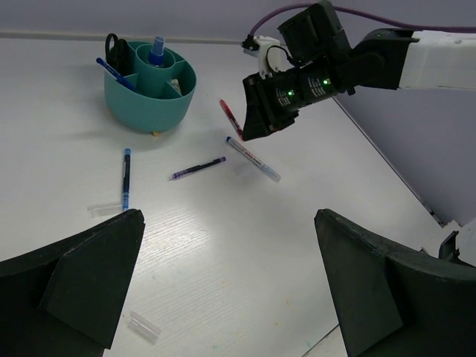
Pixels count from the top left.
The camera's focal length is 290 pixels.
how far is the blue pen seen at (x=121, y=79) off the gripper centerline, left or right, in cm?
17 centimetres left

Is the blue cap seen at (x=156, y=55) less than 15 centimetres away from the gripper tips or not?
nope

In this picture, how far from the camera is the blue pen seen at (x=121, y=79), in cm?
about 43 centimetres

